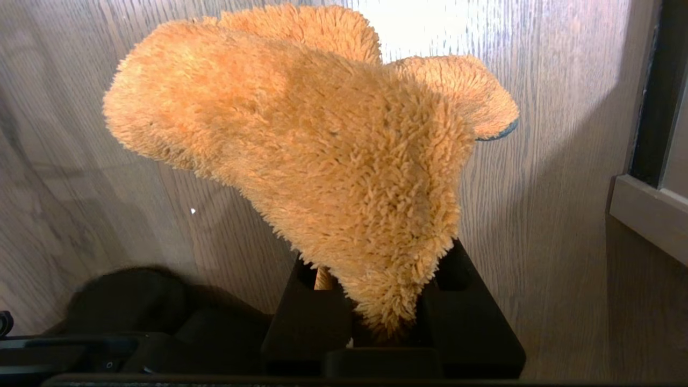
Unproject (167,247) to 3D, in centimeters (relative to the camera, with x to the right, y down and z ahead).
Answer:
(-25.4, 7.5, 49.3)

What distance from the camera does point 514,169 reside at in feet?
1.47

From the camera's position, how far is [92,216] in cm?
47.4

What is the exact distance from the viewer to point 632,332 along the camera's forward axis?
565 millimetres

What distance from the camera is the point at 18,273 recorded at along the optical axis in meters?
0.51

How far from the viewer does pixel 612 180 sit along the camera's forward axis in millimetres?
462

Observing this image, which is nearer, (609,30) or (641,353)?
(609,30)

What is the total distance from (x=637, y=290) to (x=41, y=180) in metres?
0.87

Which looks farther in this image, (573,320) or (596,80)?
(573,320)

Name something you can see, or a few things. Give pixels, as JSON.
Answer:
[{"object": "cloth", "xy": [322, 145]}]

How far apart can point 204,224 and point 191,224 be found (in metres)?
0.02

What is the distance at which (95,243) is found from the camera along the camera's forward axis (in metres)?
0.49

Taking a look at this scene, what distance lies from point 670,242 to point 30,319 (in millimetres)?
913

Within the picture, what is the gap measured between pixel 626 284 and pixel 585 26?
39.3 cm

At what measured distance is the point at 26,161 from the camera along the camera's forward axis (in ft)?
1.45

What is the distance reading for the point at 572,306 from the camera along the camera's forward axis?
1.785 feet

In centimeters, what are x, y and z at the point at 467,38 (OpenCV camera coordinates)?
(13.6, -17.3, 38.3)
